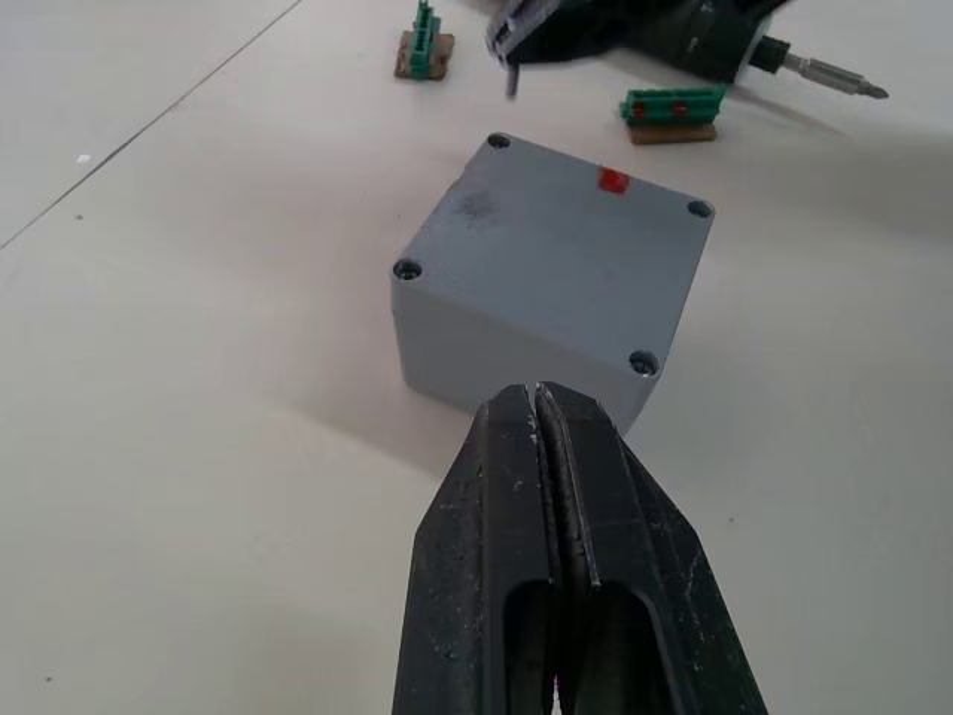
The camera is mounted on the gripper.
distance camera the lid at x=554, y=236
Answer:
roughly 166 millimeters
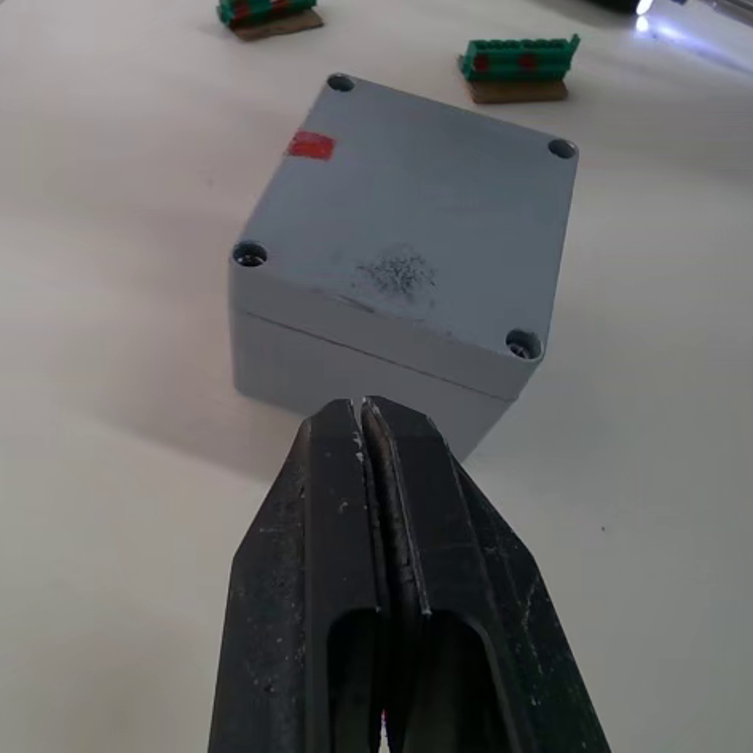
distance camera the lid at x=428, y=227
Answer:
roughly 145 millimeters
